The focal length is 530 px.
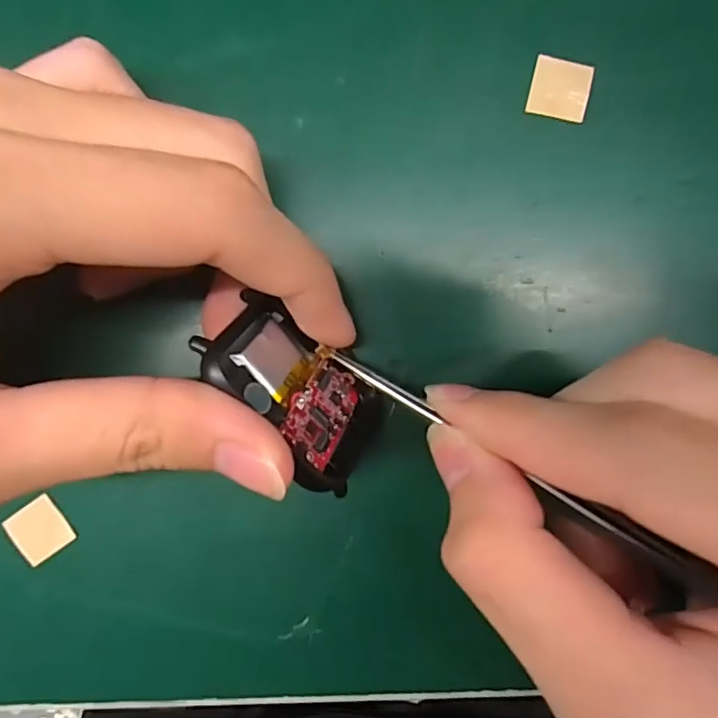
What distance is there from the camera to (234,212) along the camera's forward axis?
0.097 meters

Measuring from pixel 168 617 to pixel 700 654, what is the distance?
126 millimetres

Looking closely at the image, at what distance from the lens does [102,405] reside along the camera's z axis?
0.102 metres

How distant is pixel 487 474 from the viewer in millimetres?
112

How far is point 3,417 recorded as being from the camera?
0.097 meters

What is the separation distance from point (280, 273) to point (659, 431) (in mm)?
76

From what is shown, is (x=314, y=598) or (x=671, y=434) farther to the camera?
(x=314, y=598)

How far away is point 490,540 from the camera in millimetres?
103

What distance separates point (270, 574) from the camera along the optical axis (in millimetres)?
147

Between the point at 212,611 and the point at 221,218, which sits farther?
the point at 212,611

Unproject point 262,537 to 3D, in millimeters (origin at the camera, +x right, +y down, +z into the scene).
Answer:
(-27, 50, 148)

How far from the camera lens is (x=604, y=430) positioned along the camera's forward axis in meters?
0.094

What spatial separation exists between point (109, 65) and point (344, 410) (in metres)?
0.100

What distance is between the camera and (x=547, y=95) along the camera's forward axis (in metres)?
0.142

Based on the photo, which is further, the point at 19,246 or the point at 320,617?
the point at 320,617

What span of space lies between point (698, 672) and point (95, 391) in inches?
4.74

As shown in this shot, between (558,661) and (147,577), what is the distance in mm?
107

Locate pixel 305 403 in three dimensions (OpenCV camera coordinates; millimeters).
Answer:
(-13, 11, 127)

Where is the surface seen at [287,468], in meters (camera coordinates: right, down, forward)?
(-0.015, 0.022, 0.109)

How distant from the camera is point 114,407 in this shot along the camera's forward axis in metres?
0.103
